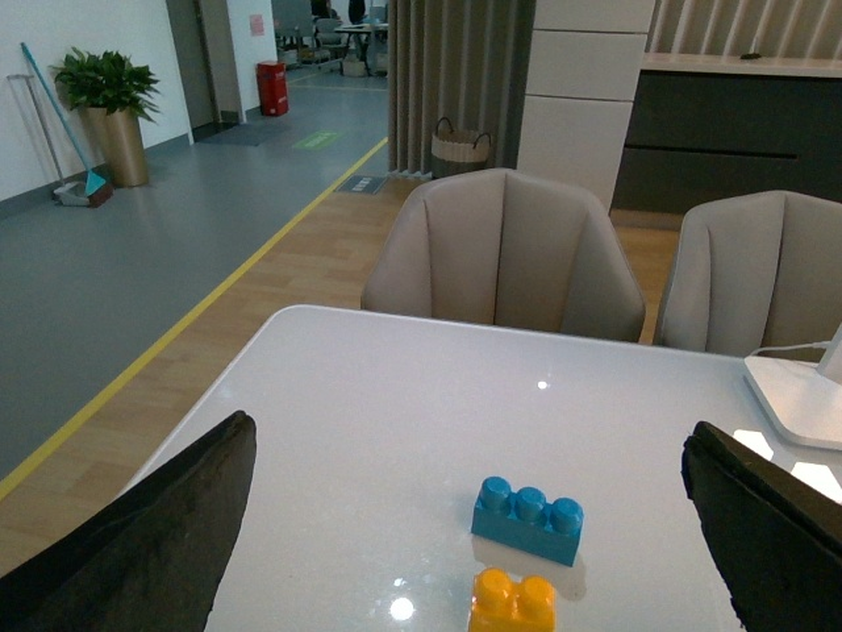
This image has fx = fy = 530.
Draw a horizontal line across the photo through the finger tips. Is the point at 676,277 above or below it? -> Above.
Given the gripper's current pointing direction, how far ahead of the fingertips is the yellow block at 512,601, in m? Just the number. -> 0.151
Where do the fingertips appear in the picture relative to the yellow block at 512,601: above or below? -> Above.
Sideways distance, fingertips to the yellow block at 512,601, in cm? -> right 5.9
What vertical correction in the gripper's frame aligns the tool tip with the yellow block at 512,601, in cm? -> down 29.7
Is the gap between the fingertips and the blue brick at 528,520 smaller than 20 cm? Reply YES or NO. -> NO.
